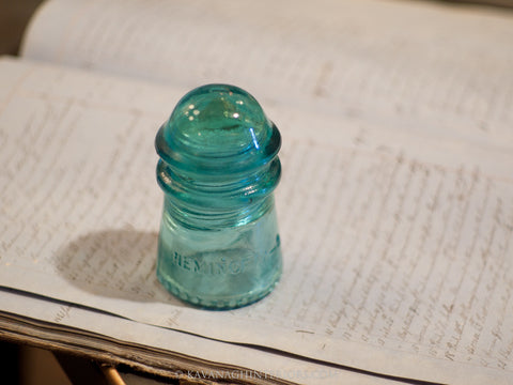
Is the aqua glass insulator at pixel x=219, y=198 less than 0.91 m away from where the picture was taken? yes
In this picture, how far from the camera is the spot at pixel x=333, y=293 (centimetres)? 44.1 cm, roughly.
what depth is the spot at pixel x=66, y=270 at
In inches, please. Around 17.4 in.
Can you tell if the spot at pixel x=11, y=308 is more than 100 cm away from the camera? no
